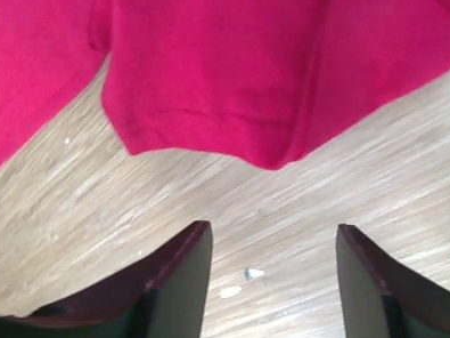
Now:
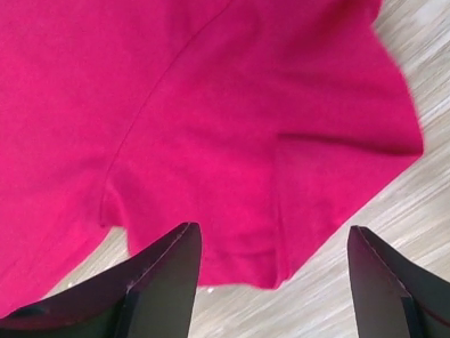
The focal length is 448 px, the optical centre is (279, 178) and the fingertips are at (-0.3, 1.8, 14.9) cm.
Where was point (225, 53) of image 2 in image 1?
out of view
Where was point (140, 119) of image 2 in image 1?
out of view
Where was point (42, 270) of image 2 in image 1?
[15, 114]
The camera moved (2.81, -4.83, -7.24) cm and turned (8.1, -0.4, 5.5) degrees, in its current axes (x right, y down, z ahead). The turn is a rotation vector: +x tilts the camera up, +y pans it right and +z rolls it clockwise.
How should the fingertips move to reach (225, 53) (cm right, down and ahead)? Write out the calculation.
In image 1: out of view, so can't triangulate
Estimated depth ≈ 19.4 cm
Right of the camera = (x − centre x) × depth ÷ focal length = (225 − 279) × 19.4 ÷ 448 = -2.3 cm
Down from the camera = (y − centre y) × depth ÷ focal length = (53 − 178) × 19.4 ÷ 448 = -5.4 cm
From the fingertips = (right, down, depth) − fingertips = (-2.3, -5.4, 19.4) − (-0.3, 1.8, 14.9) = (-2.0, -7.2, 4.5) cm
If I closed now, would that point be between the fingertips? no
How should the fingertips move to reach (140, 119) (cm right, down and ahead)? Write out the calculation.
In image 1: out of view, so can't triangulate
Estimated depth ≈ 22.0 cm
Right of the camera = (x − centre x) × depth ÷ focal length = (140 − 279) × 22.0 ÷ 448 = -6.8 cm
Down from the camera = (y − centre y) × depth ÷ focal length = (119 − 178) × 22.0 ÷ 448 = -2.9 cm
From the fingertips = (right, down, depth) − fingertips = (-6.8, -2.9, 22.0) − (-0.3, 1.8, 14.9) = (-6.5, -4.7, 7.1) cm
If I closed now, would that point be between the fingertips? no
